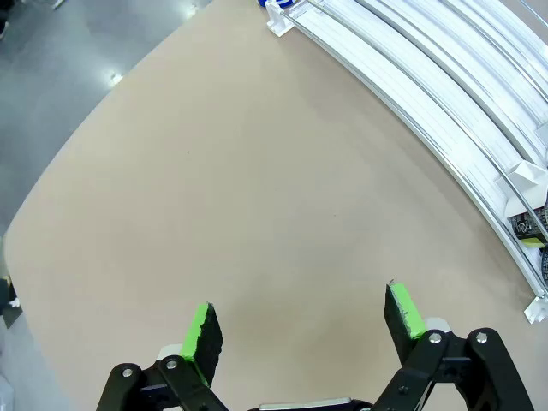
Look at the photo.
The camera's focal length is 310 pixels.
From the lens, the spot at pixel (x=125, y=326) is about 0.270 m away.
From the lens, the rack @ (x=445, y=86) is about 0.228 m away.
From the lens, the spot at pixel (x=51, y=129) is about 1.483 m away.
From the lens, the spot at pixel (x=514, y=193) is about 0.205 m away.
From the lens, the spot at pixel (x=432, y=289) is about 0.220 m away.
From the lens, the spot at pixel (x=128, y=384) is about 0.082 m away.
